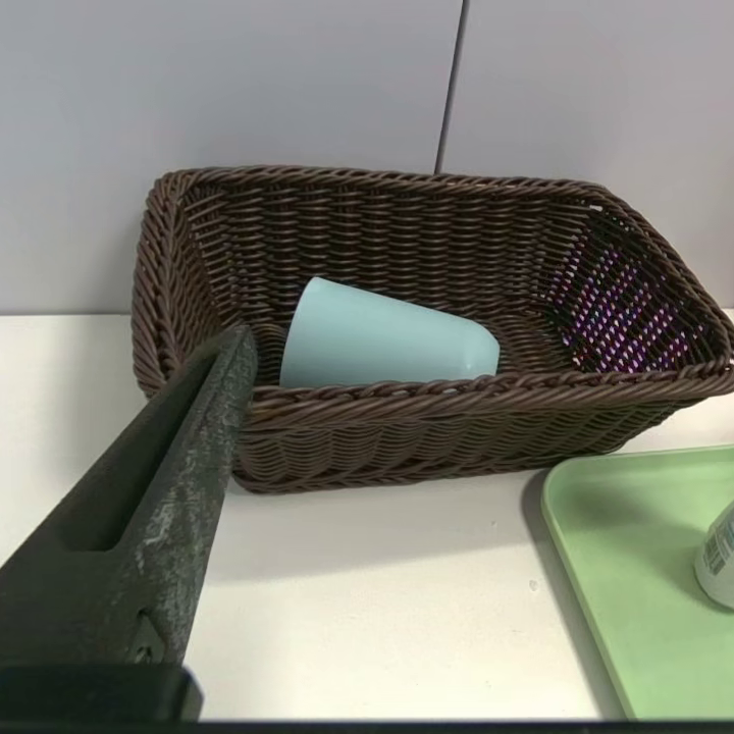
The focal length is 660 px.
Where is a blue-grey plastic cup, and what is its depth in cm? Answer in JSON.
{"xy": [367, 337], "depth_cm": 32.4}
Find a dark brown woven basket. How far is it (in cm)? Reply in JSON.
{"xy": [525, 253], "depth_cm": 46.1}
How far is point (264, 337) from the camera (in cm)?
41.5
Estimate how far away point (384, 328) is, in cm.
32.8
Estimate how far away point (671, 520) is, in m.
0.369
